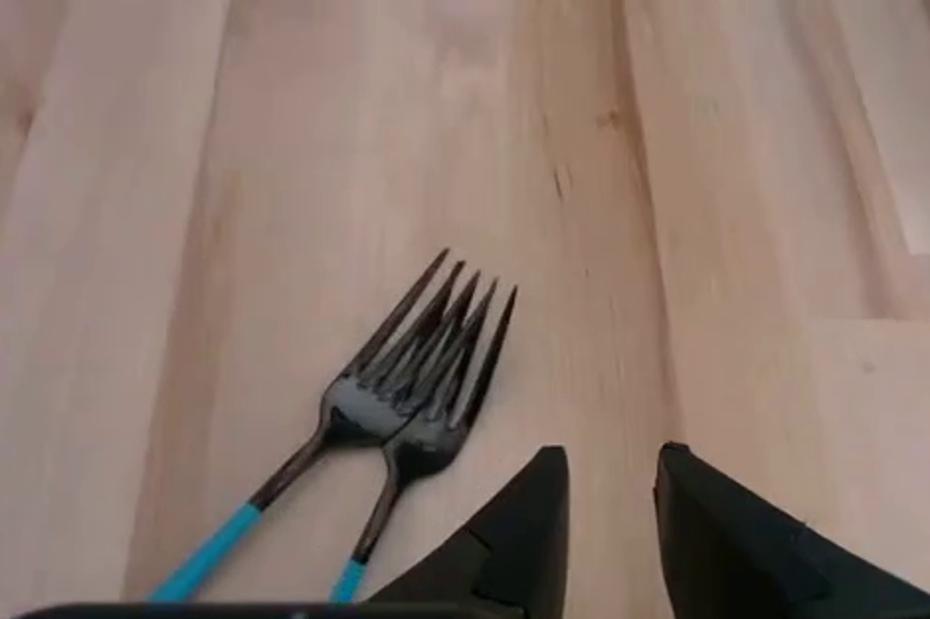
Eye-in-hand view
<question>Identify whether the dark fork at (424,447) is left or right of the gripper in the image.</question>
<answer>left</answer>
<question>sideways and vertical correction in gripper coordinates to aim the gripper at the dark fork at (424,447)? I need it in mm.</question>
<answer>45 millimetres left and 23 millimetres down</answer>
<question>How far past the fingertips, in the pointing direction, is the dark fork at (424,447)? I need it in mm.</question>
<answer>51 millimetres</answer>
